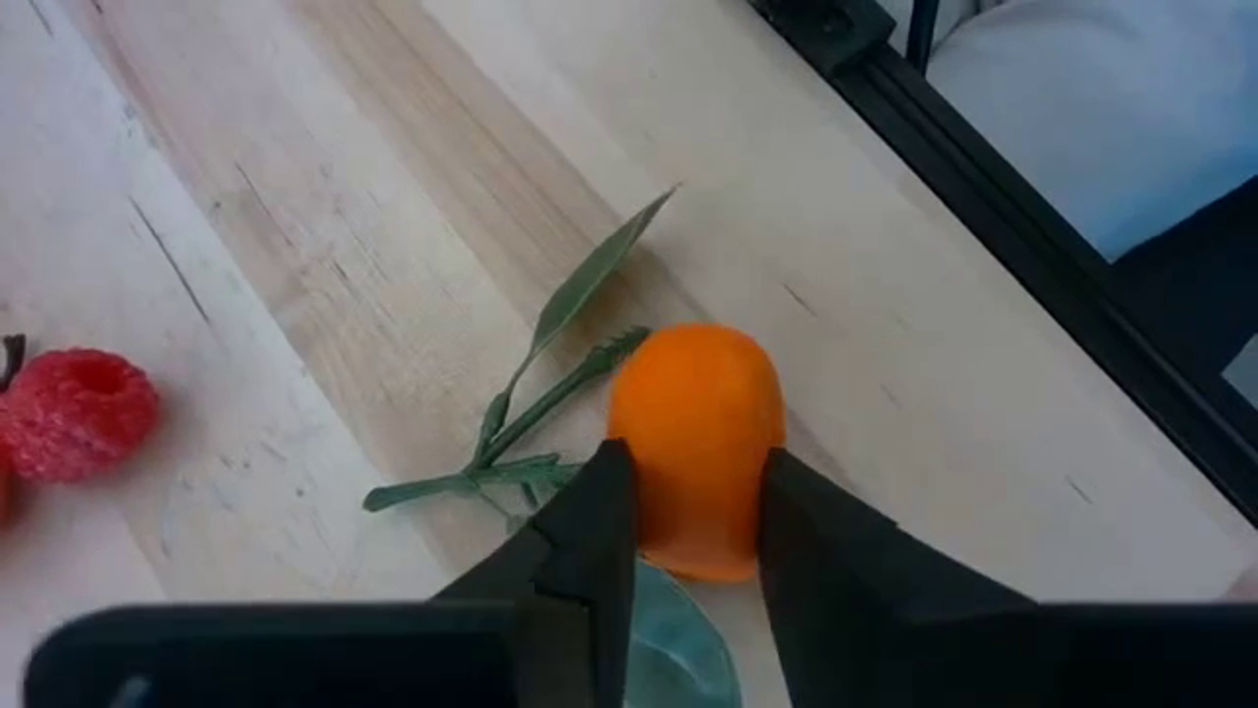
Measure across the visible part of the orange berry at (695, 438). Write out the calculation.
Actual size ~ 4.1 cm
Edges: (685, 574), (704, 325)
Size in pixels = sqrt((704 - 685)**2 + (574 - 325)**2) = 250 px
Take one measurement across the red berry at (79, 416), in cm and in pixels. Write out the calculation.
Actual size ~ 2.5 cm
Edges: (79, 351), (79, 480)
Size in pixels = 480 - 351 = 129 px
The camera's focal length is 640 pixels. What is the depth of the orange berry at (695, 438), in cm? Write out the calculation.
Depth = focal length * actual size / size in pixels = 640 * 4.1 / 250 = 10.5 cm
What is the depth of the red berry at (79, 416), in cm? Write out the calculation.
Depth = focal length * actual size / size in pixels = 640 * 2.5 / 129 = 12.4 cm
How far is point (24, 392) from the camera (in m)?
0.115
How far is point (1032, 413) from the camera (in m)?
0.141
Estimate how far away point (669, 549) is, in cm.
10.1
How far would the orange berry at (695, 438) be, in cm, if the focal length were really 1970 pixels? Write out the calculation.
Depth = focal length * actual size / size in pixels = 1970 * 4.1 / 250 = 32.3 cm
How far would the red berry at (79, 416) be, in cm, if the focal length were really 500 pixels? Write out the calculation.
Depth = focal length * actual size / size in pixels = 500 * 2.5 / 129 = 9.7 cm
